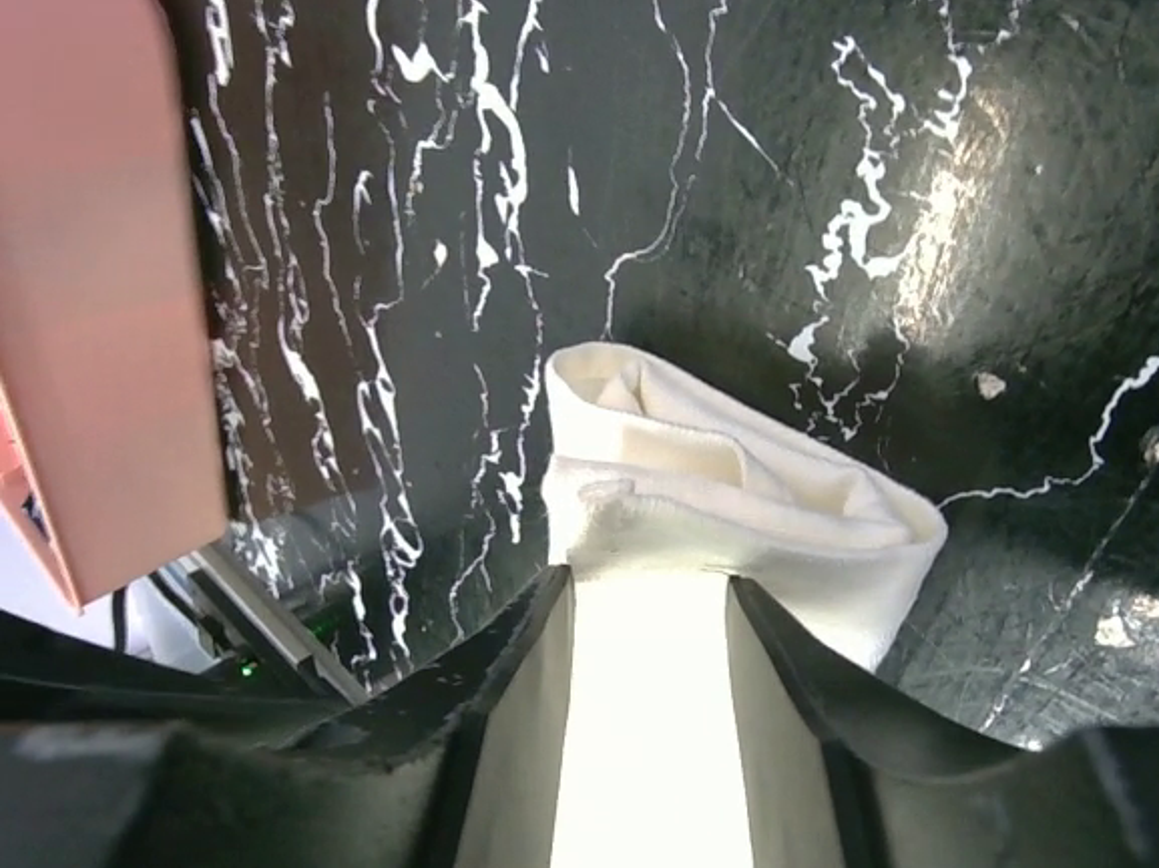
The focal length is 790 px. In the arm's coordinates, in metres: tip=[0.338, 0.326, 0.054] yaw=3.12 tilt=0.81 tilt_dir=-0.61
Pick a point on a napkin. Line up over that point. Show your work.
Napkin: at (742, 499)
Spot straight below the gripper: (663, 575)
Gap right in the image ≈ 0.011 m
Gap up in the image ≈ 0.016 m
Image right, in the arm's axes = (cos(yaw), sin(yaw)) = (cos(3.12), sin(3.12)) = (-1.000, 0.022)
Image up, in the arm's axes = (-sin(yaw), cos(yaw)) = (-0.022, -1.000)
Move = gap right × image right + gap up × image up = 0.011 × (-1.000, 0.022) + 0.016 × (-0.022, -1.000) = (-0.011, -0.016) m
New position = tip + move = (0.338, 0.326) + (-0.011, -0.016) = (0.327, 0.310) m
Distance to move = √((-0.011)² + (-0.016)²) = 0.019 m
Lined up already (within 0.02 m)? 0.019 < 0.02, so yes
